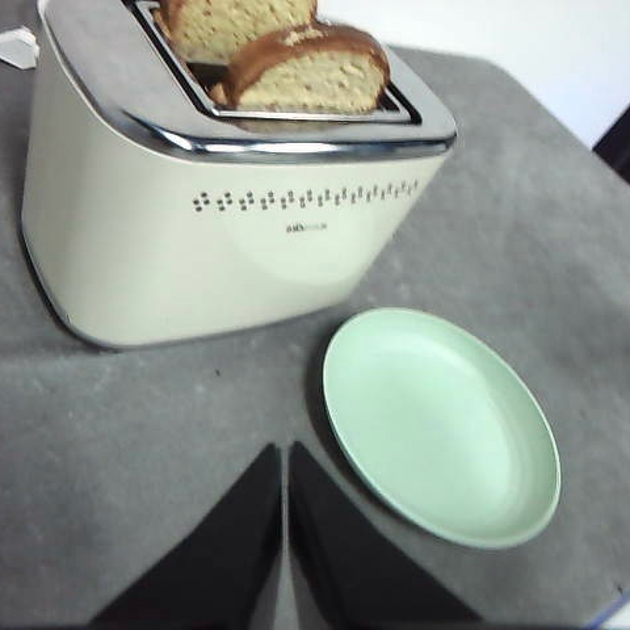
measured fingertip distance to the bread at pixel [315, 66]: 24.8 centimeters
fingertips → the plate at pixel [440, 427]: 37.6 centimeters
the toaster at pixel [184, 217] separation from fingertips: 20.9 centimeters
